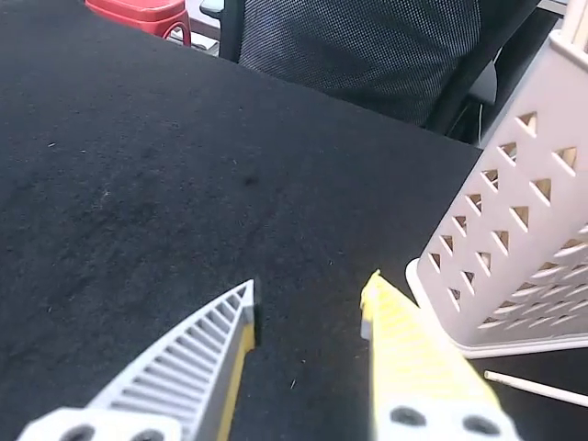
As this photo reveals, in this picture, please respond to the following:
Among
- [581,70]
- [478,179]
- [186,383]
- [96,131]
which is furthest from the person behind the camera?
[96,131]

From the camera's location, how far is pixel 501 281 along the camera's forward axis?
7.38 inches

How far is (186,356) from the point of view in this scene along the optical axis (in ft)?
0.313

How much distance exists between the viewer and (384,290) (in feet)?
0.422

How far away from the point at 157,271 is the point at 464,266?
0.166 metres

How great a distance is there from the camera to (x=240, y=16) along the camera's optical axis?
0.666 metres

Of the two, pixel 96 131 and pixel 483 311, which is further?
pixel 96 131

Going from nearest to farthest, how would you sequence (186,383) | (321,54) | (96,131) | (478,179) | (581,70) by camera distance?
(186,383) < (581,70) < (478,179) < (96,131) < (321,54)

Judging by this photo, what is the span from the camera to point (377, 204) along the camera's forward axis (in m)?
0.321

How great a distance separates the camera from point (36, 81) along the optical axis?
0.352 m

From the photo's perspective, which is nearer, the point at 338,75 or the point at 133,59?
the point at 133,59

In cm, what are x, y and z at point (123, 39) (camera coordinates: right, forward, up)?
(-16.5, 43.1, 18.1)

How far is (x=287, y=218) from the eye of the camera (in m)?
0.292

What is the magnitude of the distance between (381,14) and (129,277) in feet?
1.593

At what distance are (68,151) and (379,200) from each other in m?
0.232

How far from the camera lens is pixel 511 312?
19.9 centimetres

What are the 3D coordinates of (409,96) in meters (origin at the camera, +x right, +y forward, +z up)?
(0.194, 0.652, 0.184)

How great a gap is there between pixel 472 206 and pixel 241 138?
203mm

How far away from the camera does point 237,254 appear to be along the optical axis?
0.854 ft

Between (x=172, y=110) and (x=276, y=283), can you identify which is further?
(x=172, y=110)

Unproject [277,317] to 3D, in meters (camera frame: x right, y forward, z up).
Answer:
(-0.004, 0.234, -0.057)

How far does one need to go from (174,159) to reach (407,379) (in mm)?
262

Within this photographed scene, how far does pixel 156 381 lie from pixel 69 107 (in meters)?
0.310
